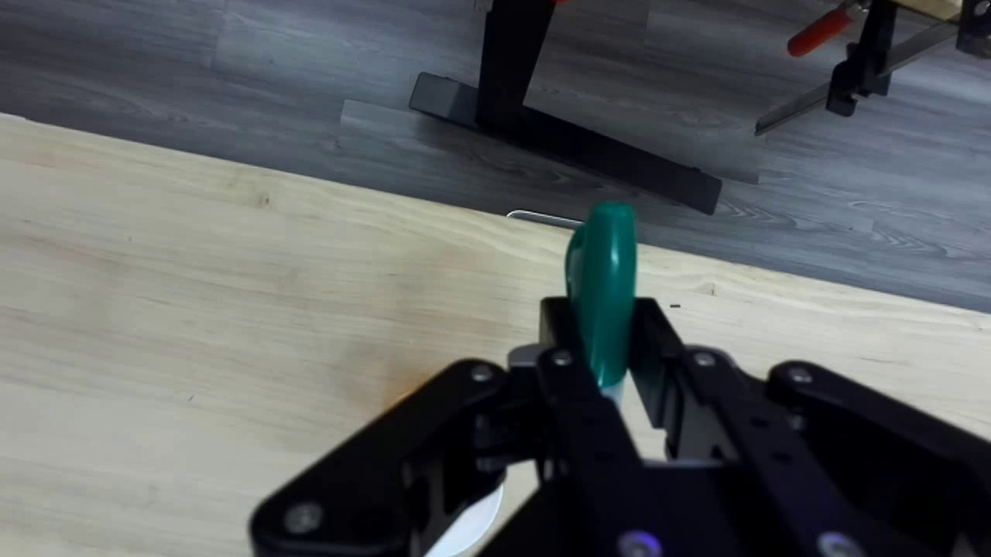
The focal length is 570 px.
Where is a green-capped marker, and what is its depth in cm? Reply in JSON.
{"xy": [600, 257], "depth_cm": 15.4}
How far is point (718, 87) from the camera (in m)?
1.30
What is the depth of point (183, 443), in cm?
33.6
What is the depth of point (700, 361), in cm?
12.7
